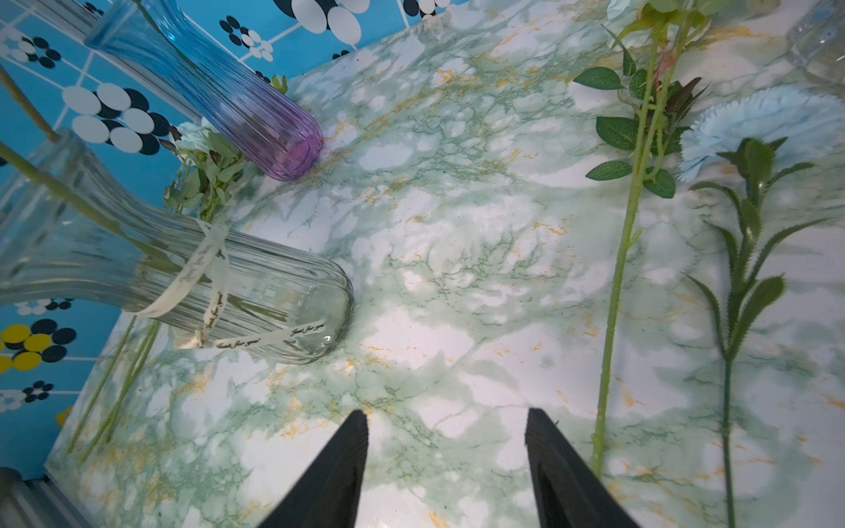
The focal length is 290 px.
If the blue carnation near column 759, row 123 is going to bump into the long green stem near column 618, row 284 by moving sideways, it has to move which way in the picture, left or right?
Left.
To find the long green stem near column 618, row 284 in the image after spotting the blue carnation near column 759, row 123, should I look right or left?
Left.
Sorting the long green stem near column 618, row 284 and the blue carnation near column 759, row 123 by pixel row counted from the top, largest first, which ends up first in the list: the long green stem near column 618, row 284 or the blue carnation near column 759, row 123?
The long green stem.
